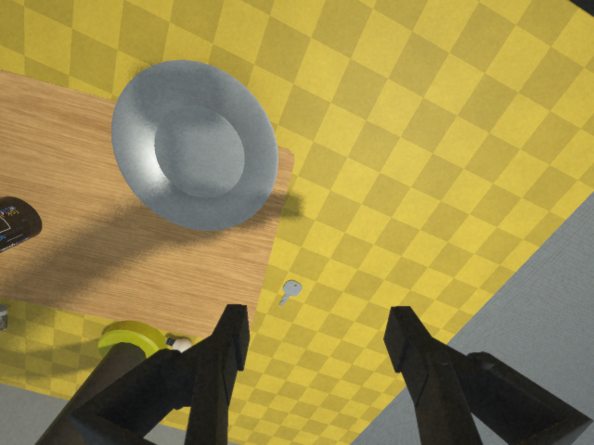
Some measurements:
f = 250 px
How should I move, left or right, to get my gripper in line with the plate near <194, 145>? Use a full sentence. Horizontally, the plate near <194, 145> is offset from the gripper to the left.
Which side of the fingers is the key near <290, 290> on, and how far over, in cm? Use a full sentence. The lateral offset of the key near <290, 290> from the gripper fingertips is 1.8 cm left.
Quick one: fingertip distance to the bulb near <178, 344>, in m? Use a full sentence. Measured from the fingertips, the bulb near <178, 344> is 0.331 m away.
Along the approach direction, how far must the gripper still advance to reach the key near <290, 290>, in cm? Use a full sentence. Projected onto the approach axis, the distance from the fingertips to the key near <290, 290> comes to 17.8 cm.
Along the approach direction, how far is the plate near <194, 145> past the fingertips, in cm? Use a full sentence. Only counting the approach direction, the plate near <194, 145> is forward of the fingertip plane by 18.4 cm.
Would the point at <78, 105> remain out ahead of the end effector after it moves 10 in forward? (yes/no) No
